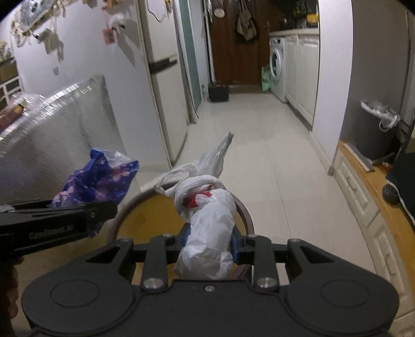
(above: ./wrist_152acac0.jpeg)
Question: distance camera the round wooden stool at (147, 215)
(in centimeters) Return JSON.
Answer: {"value_cm": 39.0}

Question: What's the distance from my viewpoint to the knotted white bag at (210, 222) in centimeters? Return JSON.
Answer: {"value_cm": 11.1}

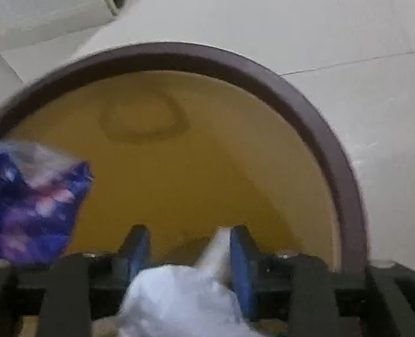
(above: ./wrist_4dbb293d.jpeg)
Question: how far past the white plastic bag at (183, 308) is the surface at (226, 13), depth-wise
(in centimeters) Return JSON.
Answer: {"value_cm": 91.6}

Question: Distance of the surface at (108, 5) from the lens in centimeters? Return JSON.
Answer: {"value_cm": 107.7}

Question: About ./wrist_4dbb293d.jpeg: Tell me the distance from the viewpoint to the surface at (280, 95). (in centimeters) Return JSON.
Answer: {"value_cm": 22.0}

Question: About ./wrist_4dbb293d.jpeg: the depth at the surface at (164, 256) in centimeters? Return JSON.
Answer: {"value_cm": 46.6}

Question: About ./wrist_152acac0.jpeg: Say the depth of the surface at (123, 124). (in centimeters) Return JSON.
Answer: {"value_cm": 107.8}

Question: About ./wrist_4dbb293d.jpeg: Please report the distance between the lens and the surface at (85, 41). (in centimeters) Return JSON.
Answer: {"value_cm": 110.4}

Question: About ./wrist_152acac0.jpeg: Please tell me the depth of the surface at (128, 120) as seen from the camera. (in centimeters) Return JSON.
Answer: {"value_cm": 106.1}

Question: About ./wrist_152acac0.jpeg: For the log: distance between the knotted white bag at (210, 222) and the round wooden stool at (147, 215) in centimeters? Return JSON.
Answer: {"value_cm": 31.4}

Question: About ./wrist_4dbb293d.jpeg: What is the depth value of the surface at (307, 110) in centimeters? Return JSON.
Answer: {"value_cm": 21.1}

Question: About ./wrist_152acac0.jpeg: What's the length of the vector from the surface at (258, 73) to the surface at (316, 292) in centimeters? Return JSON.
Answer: {"value_cm": 312.7}

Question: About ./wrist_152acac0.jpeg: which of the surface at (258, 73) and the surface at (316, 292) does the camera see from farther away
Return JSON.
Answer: {"value": "surface at (258, 73)"}

